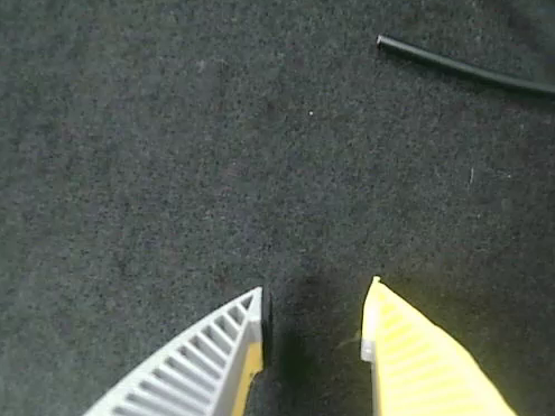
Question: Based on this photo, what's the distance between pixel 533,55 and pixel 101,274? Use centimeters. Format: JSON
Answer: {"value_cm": 13.2}

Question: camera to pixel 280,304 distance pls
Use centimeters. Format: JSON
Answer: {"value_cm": 13.5}

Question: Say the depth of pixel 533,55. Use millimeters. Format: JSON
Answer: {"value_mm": 140}

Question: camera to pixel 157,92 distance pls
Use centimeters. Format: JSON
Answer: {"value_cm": 14.5}

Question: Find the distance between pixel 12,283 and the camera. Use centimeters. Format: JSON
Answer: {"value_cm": 14.1}

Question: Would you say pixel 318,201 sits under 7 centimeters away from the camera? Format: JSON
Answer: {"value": false}

